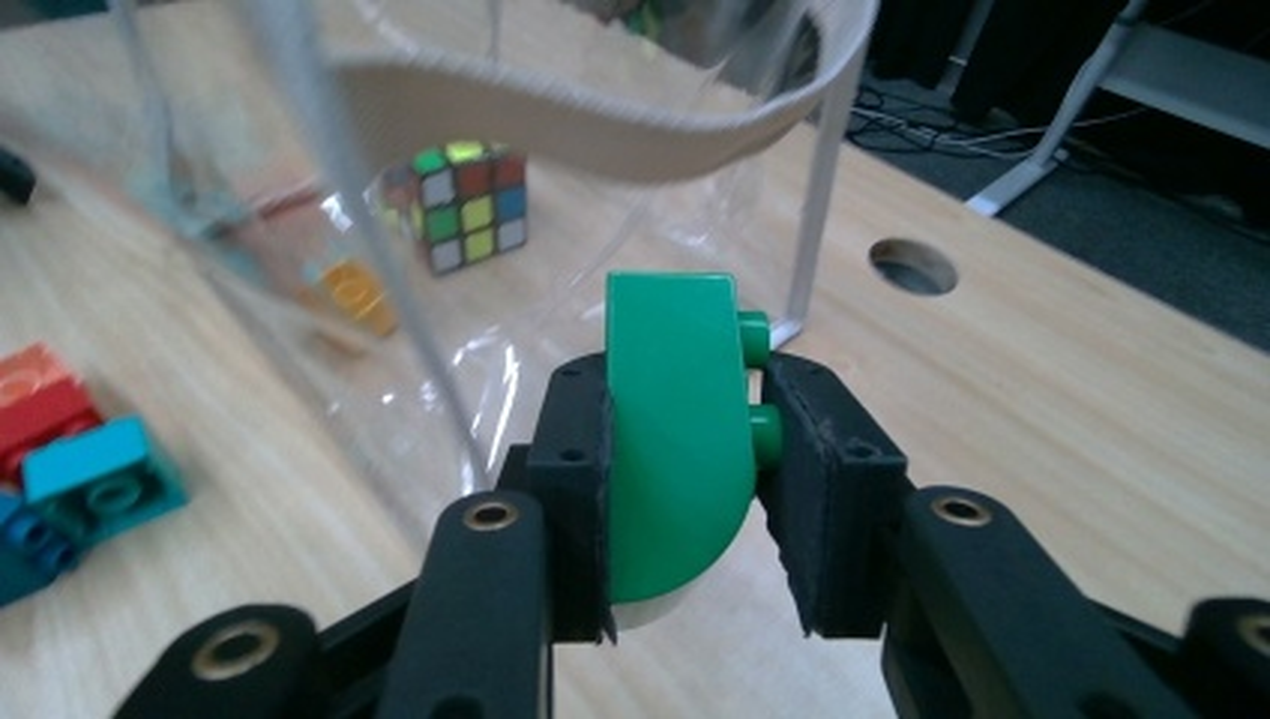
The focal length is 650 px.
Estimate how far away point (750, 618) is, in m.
0.223
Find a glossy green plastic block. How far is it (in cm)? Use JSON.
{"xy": [684, 343], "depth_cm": 10.0}
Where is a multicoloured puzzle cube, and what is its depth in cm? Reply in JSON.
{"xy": [468, 226], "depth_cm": 30.9}
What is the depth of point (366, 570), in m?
0.221
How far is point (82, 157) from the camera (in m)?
0.360
